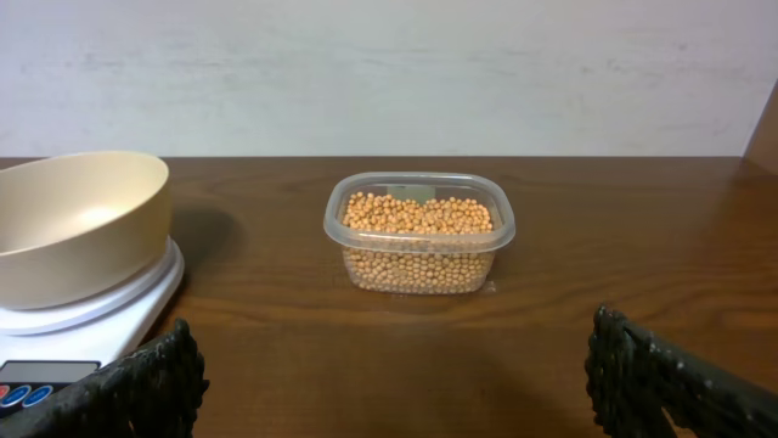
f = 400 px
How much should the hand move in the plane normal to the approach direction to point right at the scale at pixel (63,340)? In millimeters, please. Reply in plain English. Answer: Shift 234 millimetres left and 128 millimetres down.
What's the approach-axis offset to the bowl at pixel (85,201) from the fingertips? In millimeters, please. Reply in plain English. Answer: About 272 millimetres.
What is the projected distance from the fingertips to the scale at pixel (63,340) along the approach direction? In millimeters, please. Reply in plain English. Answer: Approximately 147 millimetres.
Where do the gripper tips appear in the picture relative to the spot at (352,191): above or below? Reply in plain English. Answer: In the picture, the gripper tips are below the spot at (352,191).
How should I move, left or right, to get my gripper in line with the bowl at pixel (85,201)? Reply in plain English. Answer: That's left.
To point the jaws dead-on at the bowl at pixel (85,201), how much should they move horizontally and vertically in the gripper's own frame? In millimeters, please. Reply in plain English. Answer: Move 289 millimetres left and 71 millimetres down.
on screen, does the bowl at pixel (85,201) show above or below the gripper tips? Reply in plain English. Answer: In the shot, the bowl at pixel (85,201) is above the gripper tips.
